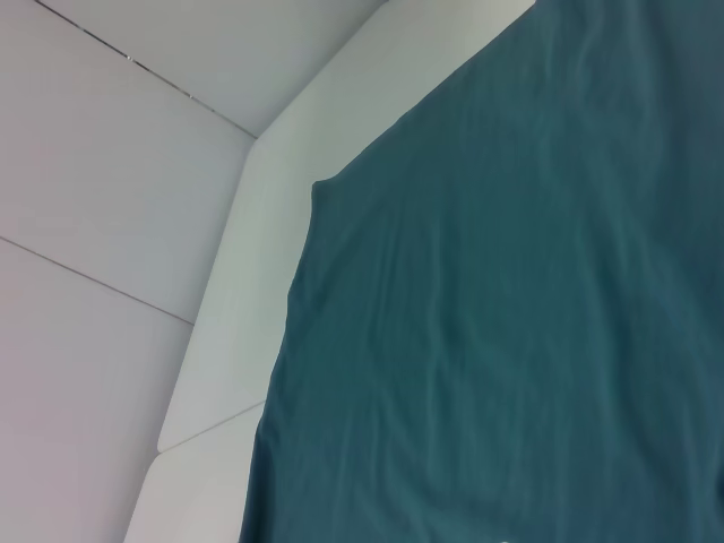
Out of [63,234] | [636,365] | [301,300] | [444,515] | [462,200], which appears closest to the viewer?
[636,365]

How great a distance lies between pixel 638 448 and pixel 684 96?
21.5 cm

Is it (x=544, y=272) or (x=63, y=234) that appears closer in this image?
(x=544, y=272)

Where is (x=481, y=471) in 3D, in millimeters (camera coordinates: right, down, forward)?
(68, 117, 413)

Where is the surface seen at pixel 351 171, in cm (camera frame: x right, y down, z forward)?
(-2.0, -12.2, 80.1)

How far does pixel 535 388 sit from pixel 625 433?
0.071 metres

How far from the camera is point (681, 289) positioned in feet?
1.157

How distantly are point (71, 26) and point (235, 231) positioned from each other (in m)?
0.433

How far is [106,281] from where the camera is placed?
103.6 centimetres

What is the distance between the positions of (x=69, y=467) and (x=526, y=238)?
28.83 inches

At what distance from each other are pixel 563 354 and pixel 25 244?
83.9 centimetres

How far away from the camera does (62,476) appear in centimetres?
91.5

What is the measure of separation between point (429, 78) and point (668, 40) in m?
0.335

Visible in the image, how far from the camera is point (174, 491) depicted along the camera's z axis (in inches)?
32.05

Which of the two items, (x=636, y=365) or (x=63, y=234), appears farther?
(x=63, y=234)

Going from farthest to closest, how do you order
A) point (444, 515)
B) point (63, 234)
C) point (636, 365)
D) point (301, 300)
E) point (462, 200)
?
point (63, 234) > point (301, 300) > point (462, 200) > point (444, 515) > point (636, 365)

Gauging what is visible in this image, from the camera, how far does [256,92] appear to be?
3.906 feet

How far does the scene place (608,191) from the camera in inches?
17.00

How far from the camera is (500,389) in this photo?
431mm

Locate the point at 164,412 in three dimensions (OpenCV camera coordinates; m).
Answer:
(-0.302, 0.203, 1.023)

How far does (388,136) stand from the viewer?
0.762 metres

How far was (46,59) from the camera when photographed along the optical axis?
1088 mm

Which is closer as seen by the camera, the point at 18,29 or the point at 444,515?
the point at 444,515
